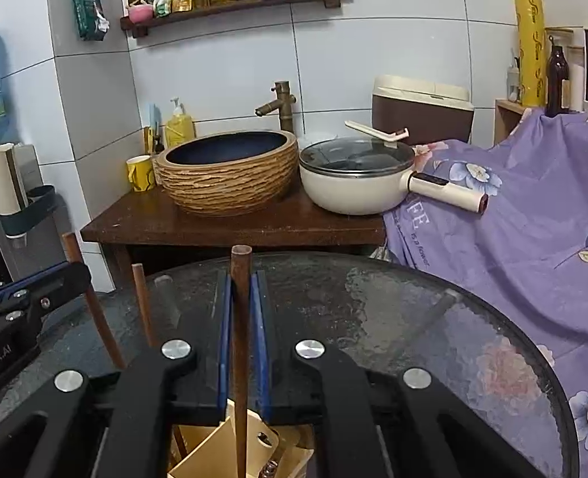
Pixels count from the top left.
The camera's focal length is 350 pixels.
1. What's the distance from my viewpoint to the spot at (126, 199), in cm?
104.9
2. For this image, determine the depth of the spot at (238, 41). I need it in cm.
100.7
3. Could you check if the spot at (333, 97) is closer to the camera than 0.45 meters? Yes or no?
No.
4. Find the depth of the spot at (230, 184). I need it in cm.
79.2
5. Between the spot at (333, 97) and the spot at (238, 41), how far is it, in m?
0.367
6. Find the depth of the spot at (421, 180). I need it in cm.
71.9
